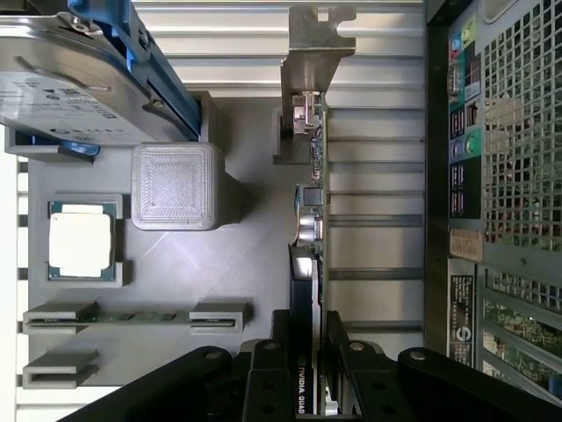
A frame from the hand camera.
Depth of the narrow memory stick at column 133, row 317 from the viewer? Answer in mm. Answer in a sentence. I'd estimate 240 mm.
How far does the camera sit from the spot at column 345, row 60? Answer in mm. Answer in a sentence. I'd estimate 255 mm.
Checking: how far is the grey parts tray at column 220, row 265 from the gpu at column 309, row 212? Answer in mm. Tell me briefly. Straight line: 115 mm.
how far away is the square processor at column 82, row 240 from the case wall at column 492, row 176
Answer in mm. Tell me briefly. Straight line: 257 mm.
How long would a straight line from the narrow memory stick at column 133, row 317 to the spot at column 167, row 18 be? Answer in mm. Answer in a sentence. The distance is about 220 mm.
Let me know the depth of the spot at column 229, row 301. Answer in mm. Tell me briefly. 249 mm or so.
